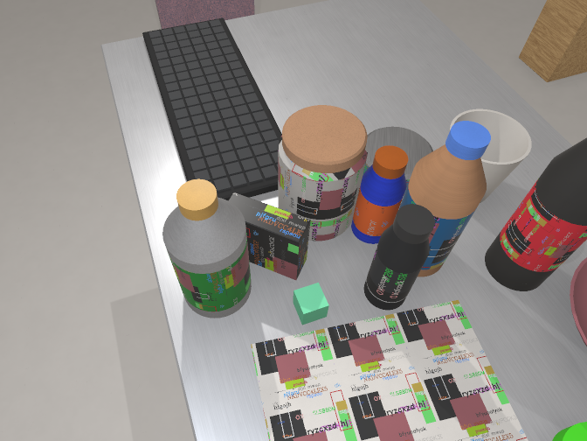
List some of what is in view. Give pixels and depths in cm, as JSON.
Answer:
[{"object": "cube", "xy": [310, 304], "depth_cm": 41.6}, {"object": "box", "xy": [274, 236], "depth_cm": 41.0}, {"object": "bottle", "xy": [580, 189], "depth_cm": 34.7}, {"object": "keyboard", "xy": [215, 108], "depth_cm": 58.3}]

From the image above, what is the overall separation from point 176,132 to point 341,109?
233 millimetres

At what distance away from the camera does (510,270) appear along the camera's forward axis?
17.46 inches

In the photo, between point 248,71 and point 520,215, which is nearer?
point 520,215

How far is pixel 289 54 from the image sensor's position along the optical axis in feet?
2.247

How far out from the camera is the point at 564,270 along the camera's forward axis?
476 millimetres

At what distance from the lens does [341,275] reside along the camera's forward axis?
46.4 centimetres

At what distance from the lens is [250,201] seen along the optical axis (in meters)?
0.425

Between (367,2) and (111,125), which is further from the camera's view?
(111,125)

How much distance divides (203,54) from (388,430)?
0.541 meters

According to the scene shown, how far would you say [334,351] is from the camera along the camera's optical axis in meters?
0.417

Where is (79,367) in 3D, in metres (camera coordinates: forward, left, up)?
(1.211, 0.588, -0.401)

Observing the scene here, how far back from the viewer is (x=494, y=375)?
1.342 feet

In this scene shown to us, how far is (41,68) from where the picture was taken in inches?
77.47

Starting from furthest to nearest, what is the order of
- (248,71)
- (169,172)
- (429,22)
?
(429,22) → (248,71) → (169,172)

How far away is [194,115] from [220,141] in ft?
0.198

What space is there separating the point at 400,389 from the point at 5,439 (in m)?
1.147

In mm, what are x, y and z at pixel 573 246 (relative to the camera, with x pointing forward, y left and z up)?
(393, -240, -22)
